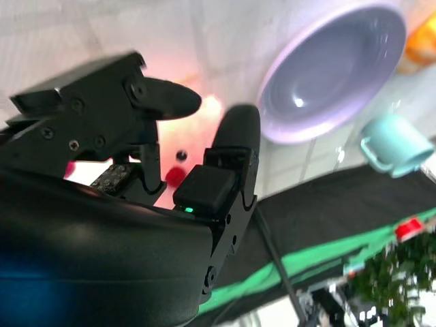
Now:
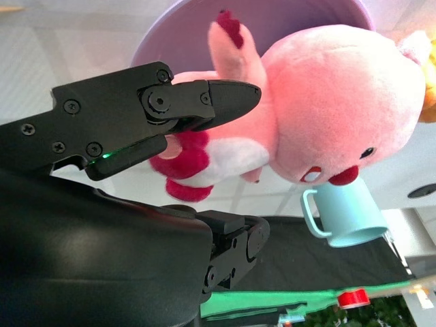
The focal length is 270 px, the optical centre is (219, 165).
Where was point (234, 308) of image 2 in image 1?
[308, 265]
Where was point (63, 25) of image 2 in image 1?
[208, 73]
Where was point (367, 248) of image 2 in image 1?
[409, 182]
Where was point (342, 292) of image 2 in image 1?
[397, 225]
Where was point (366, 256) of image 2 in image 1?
[410, 189]
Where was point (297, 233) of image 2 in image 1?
[344, 186]
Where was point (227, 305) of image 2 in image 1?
[302, 263]
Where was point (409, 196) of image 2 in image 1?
out of view
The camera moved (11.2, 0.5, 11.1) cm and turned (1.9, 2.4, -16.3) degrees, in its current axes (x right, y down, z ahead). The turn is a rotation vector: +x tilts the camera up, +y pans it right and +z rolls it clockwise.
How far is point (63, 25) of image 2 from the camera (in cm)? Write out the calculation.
Same point in image 1: (208, 73)
Lens distortion: small
With the camera's turn undone = (208, 73) rotated by (-1.9, -2.4, 16.3) degrees = (222, 82)
Parallax in x = 222 − 63 = 159 px
Pixels from centre = 222 − 219 = 3 px
Depth = (focal length × move right − pixels from centre × move ahead) / parallax = (270 × 11.2 − 3 × 11.1) / 159 = (3024 − 33.3) / 159 = 2990.7 / 159 = 18.8 cm
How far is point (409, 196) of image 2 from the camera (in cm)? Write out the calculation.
Same point in image 1: out of view, so can't triangulate
Estimated depth ≈ 48.7 cm
